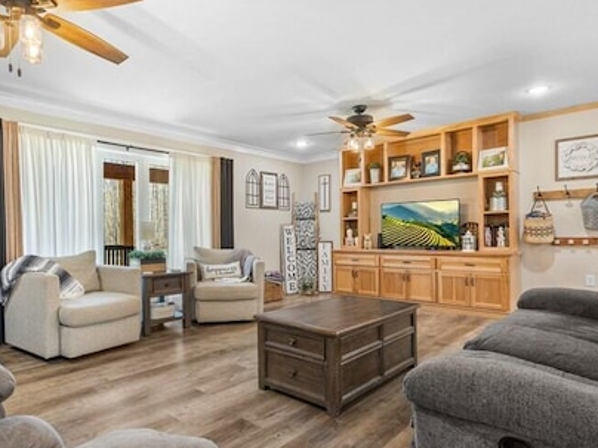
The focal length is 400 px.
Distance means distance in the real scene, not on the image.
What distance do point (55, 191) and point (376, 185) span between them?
4.25 metres

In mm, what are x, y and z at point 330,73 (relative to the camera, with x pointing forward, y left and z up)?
(3582, -252, 1279)

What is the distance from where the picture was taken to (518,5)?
104 inches

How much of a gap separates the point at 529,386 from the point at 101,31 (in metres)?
3.07

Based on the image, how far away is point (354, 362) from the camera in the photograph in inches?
93.6

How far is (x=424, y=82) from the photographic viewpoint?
153 inches

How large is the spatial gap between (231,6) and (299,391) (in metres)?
2.35

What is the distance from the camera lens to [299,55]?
3.22 metres

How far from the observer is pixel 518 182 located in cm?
520

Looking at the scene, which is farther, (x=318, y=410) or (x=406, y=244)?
(x=406, y=244)

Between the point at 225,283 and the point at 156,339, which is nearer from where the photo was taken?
the point at 156,339

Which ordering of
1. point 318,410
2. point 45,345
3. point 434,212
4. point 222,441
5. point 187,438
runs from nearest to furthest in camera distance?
point 187,438 → point 222,441 → point 318,410 → point 45,345 → point 434,212

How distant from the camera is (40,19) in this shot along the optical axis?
1982mm

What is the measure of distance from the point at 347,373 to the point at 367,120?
2.85m

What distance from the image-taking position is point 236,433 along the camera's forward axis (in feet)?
6.45

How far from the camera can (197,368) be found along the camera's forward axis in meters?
2.90

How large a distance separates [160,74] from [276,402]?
2.80 m

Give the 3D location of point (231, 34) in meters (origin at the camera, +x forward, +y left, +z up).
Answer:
(2.84, 0.48, 1.30)

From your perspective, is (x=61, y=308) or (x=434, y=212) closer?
(x=61, y=308)

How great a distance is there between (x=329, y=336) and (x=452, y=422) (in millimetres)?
996

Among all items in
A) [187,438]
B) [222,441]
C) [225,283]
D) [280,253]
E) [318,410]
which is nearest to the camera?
[187,438]

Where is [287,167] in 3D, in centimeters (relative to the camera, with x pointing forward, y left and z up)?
(704, 22, 95)

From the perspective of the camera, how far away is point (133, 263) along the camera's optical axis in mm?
4205
